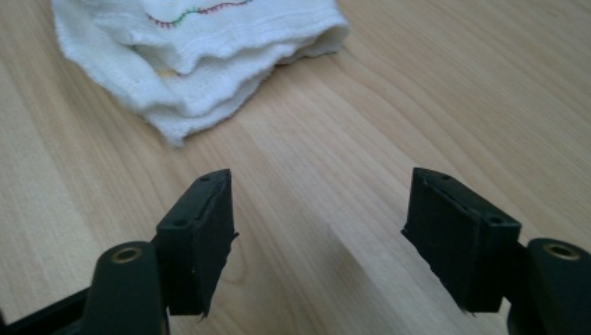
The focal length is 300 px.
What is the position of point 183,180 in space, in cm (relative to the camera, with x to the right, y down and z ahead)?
(-4.8, 0.6, 13.1)

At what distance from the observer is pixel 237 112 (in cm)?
15.2

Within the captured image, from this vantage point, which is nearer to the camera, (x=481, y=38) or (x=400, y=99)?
(x=400, y=99)

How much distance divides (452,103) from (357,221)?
97 mm

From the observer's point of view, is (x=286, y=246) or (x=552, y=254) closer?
(x=552, y=254)

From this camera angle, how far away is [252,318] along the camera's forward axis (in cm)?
11.0

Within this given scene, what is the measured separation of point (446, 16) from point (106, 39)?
21.6cm

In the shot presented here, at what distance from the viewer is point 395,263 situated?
12.7 cm

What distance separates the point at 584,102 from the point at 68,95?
0.30 m

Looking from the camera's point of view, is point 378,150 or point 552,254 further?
point 378,150

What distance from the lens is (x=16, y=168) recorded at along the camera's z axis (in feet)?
0.40

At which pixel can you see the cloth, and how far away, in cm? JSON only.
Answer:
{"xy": [202, 48], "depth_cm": 14.5}

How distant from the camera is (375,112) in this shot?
0.539 feet

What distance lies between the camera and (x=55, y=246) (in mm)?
112

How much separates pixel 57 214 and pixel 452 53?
0.23 meters

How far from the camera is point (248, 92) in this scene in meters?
0.15

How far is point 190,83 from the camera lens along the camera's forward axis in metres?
0.15

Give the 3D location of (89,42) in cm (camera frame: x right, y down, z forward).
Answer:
(-9.2, -5.6, 13.5)
